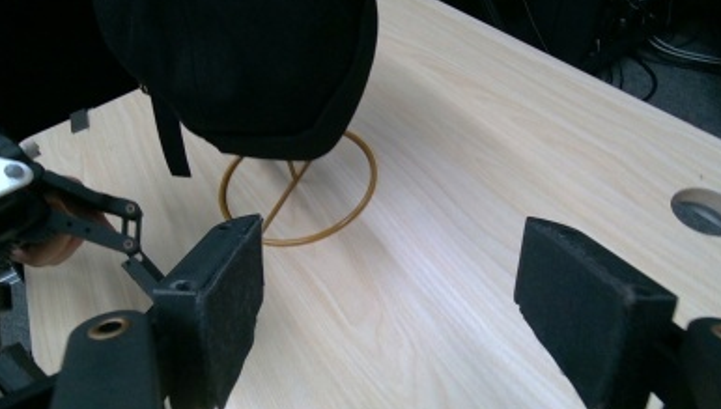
Range to the cap seen at (234, 62)? I need it in meters. A rough figure will do.
Answer:
about 0.22 meters
Point (451, 404) is how far from the camera? I need it in meters. A rough figure will do.
Answer:
about 0.27 meters
Does point (609, 96) or point (535, 256) sit farther from the camera?
Answer:
point (609, 96)
Distance from point (598, 198) to the cap seen at (234, 62)? I need it in meters. A rough figure will do.
Answer:
about 0.31 meters
